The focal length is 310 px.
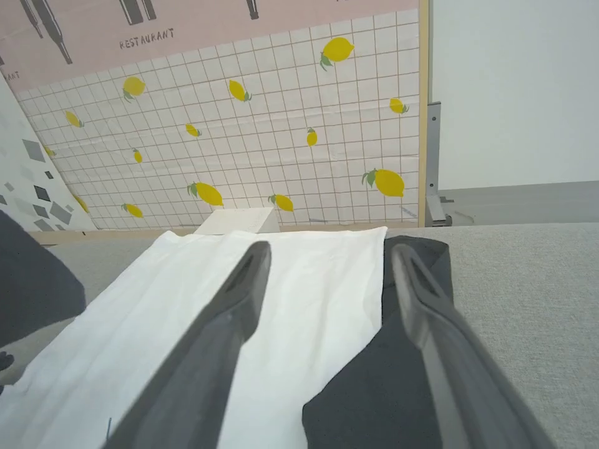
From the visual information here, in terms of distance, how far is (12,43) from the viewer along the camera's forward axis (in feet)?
3.02

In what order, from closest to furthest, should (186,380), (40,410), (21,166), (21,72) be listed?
(186,380), (40,410), (21,72), (21,166)

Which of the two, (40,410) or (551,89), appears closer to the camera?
(40,410)

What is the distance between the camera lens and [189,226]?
116.0 cm

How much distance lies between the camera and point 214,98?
2.840ft

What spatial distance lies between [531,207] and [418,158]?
0.47m

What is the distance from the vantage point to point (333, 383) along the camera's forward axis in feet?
0.70

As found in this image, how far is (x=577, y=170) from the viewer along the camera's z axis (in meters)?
0.85

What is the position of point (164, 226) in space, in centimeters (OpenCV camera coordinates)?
(-50.6, 0.7, 119.1)

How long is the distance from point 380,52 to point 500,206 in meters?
0.66

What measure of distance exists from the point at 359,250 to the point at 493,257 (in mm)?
145

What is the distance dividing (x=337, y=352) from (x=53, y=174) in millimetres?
1366

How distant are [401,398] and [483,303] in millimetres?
125

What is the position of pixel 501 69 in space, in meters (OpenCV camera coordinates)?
(0.533, -0.409, 0.764)

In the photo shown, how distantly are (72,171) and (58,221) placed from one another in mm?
318

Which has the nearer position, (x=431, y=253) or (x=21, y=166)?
(x=431, y=253)

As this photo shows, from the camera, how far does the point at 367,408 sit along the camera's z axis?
0.20 metres

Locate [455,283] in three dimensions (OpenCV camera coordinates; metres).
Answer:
(0.153, 0.058, 0.292)

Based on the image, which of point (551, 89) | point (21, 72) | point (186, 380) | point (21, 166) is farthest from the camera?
point (21, 166)

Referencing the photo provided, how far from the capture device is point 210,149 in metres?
0.96

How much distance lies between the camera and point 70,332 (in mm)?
344

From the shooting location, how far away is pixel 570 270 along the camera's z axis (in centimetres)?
27.7

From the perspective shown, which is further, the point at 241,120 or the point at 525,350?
the point at 241,120
